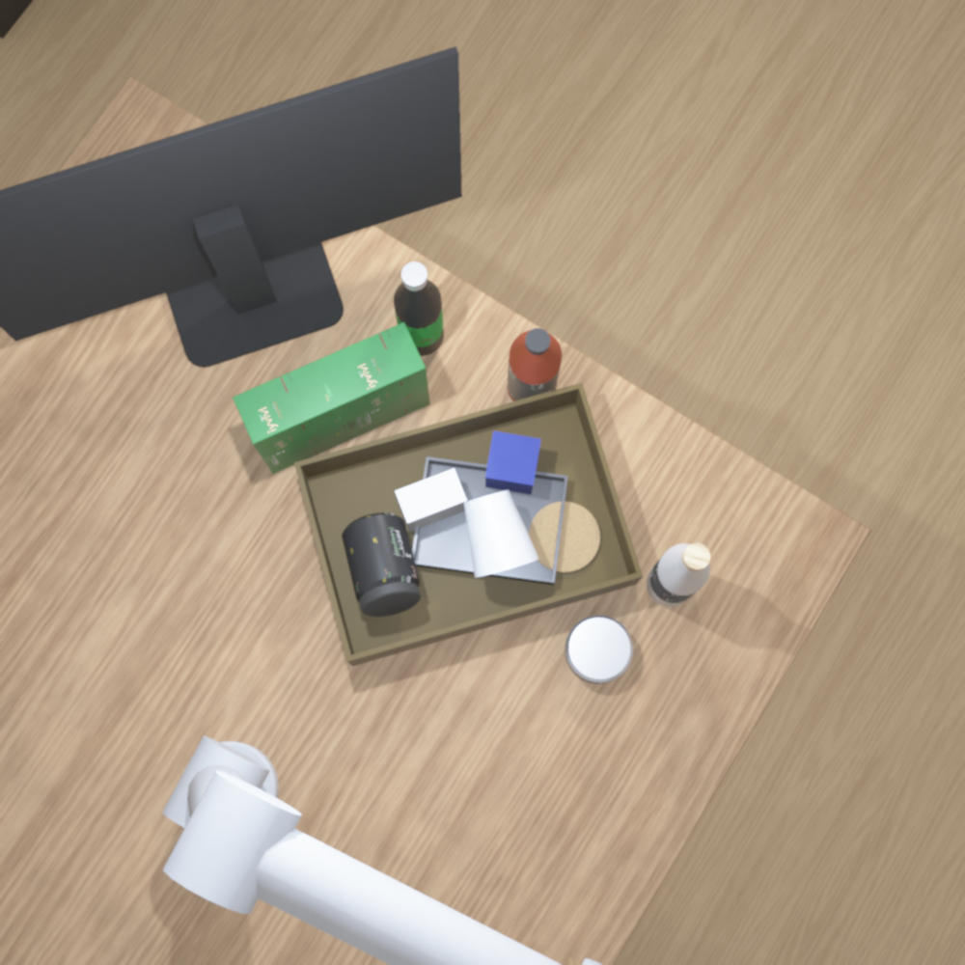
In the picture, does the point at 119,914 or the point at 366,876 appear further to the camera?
the point at 119,914

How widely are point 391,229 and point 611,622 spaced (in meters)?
1.35

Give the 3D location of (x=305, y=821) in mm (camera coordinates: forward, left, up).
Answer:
(1746, 221, -424)

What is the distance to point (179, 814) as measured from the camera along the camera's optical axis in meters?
1.60

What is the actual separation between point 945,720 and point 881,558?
32.9 centimetres

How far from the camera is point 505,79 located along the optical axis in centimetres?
293.5

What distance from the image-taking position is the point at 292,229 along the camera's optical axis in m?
1.74

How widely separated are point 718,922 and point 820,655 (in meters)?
0.54

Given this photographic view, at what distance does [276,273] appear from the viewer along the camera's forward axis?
1.88 metres

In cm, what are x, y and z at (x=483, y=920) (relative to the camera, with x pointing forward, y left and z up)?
(172.2, -0.2, -53.9)

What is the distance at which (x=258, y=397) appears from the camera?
168.2cm

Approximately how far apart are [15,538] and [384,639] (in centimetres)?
49.9

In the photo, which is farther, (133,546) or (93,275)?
(133,546)

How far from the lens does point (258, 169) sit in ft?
5.10

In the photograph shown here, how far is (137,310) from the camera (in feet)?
6.18

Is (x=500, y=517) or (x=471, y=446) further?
(x=471, y=446)

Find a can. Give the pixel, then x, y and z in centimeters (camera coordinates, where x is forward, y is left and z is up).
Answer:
(598, 649), at (175.7, -14.6, -21.0)

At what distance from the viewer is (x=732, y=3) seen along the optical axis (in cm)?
297.4

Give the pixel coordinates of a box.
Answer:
(335,399)
